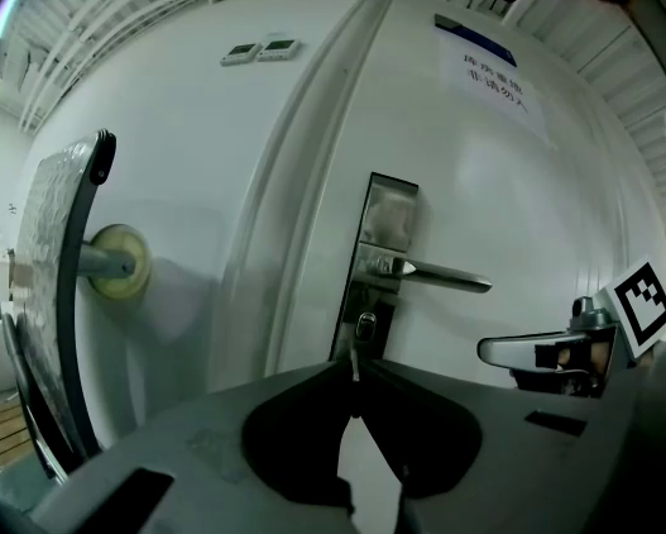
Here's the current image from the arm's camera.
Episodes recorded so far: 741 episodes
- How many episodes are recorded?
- 741 episodes
- What's the range from the camera to the dark metal door lock at column 364, row 323 in cm?
- Roughly 22.4 centimetres from the viewpoint.
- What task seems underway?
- Using a key in a door lock
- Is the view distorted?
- Yes, wide-angle fisheye distortion
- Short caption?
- Gripper at a white door's lock
- Tell me how far into the scene pixel column 387, row 275 sits, measured from the camera. (Unit: cm)
- It's about 22.4 centimetres away.
